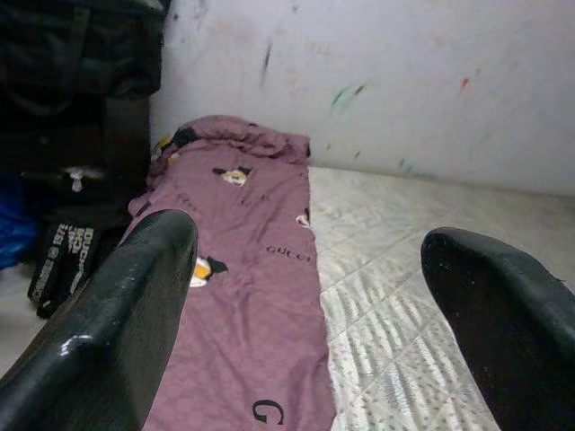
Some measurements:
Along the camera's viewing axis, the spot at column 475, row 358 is 0.079 m out.
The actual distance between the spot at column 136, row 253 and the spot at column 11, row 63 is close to 0.987 m.
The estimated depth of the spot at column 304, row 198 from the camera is 1.027 m.
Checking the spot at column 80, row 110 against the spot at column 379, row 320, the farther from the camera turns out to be the spot at column 80, row 110.
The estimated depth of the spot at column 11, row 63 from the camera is 0.795 m.
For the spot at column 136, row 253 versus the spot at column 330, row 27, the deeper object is the spot at column 330, row 27.
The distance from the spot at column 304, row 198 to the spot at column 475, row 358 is 0.951 m.
